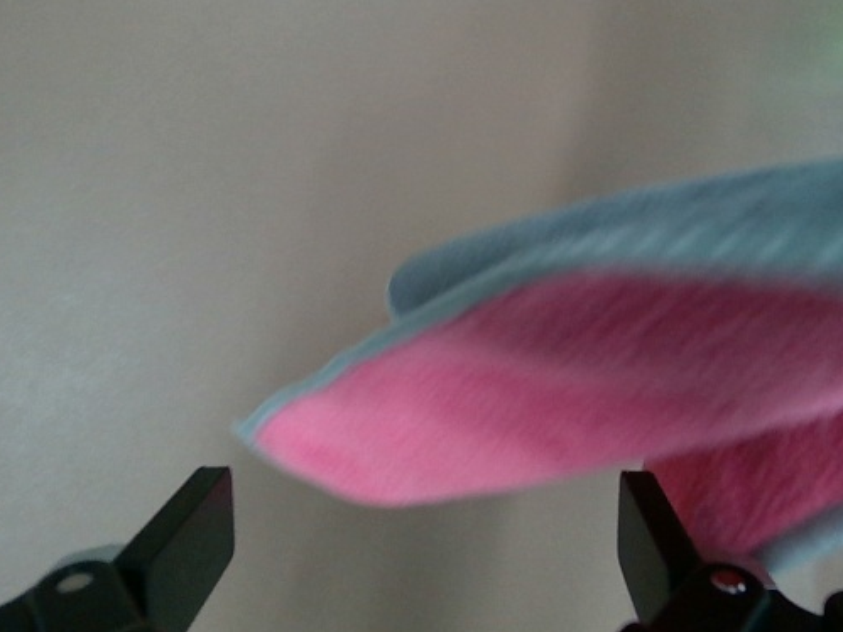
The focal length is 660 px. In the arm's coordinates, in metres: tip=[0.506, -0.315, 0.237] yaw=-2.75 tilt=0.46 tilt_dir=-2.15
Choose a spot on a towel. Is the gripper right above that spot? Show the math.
Towel: pixel (777, 338)
Spot straight below the gripper: (378, 455)
Error right in the image ≈ 0.074 m
Error up in the image ≈ 0.034 m
Image right, in the arm's axes = (cos(yaw), sin(yaw)) = (cos(-2.75), sin(-2.75)) = (-0.924, -0.382)
Image up, in the arm's axes = (-sin(yaw), cos(yaw)) = (0.382, -0.924)
Move = error right * image right + error up * image up = 0.074 * (-0.924, -0.382) + 0.034 * (0.382, -0.924) = (-0.055, -0.060) m
Goal = tip + move = (0.506, -0.315) + (-0.055, -0.060) = (0.451, -0.375) m
Length of the move = sqrt((-0.055)^2 + (-0.060)^2) = 0.081 m
Lined up (within 0.02 m)? 0.081 >= 0.02, so no
